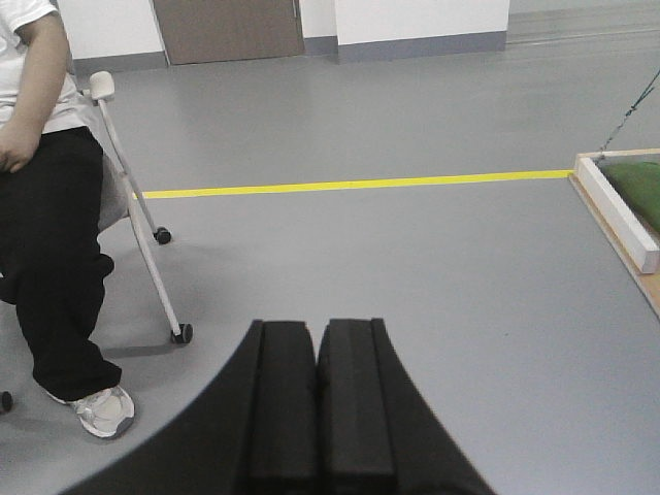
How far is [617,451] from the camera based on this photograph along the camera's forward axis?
961 mm

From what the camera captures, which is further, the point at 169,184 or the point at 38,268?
the point at 169,184

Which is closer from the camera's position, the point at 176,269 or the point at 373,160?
the point at 176,269

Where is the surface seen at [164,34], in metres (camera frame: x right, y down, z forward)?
(-0.997, -1.203, 3.291)

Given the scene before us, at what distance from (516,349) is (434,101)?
5.041 ft

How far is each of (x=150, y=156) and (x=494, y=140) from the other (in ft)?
4.820

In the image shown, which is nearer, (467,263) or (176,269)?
(467,263)

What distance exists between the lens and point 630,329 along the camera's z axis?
3.917ft

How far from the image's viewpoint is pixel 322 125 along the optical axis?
236.5cm

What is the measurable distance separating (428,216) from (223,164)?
91.9 cm

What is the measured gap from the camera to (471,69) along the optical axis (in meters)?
2.751

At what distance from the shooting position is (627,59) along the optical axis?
102.75 inches

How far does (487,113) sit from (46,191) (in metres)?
1.853

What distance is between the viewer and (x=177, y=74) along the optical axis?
10.647 feet

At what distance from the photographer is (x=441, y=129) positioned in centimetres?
218.7

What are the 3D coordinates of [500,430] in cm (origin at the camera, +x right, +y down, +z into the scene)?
(35.7, 41.3, 102.3)

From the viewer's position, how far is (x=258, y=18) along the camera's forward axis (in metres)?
3.193
